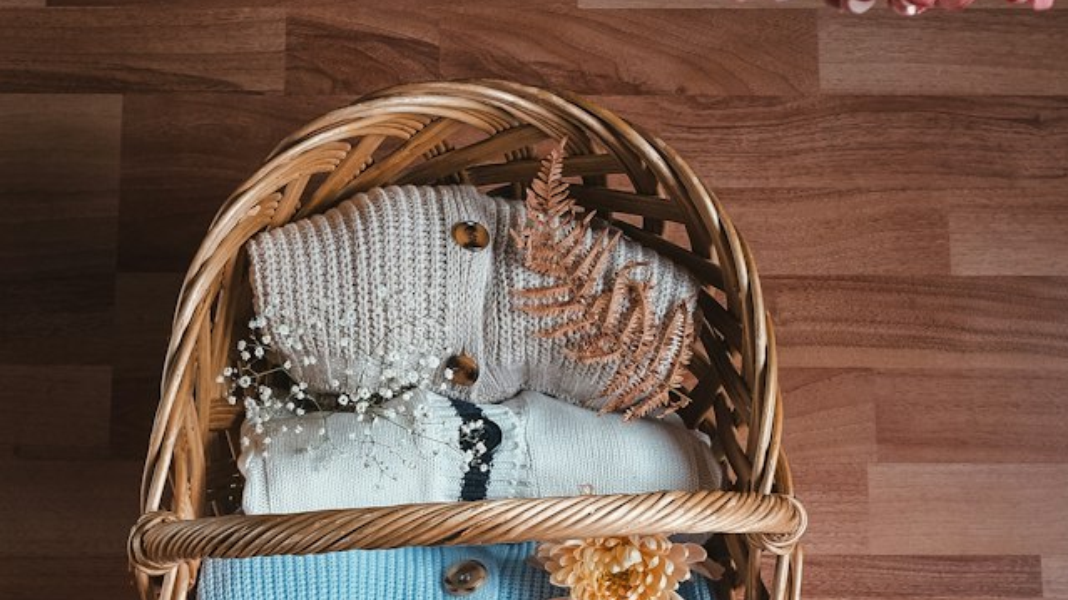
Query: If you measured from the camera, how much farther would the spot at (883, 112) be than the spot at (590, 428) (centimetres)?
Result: 28 cm
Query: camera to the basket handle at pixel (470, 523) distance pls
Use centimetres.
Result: 83 cm
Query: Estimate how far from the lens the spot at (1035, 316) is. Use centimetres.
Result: 124 cm
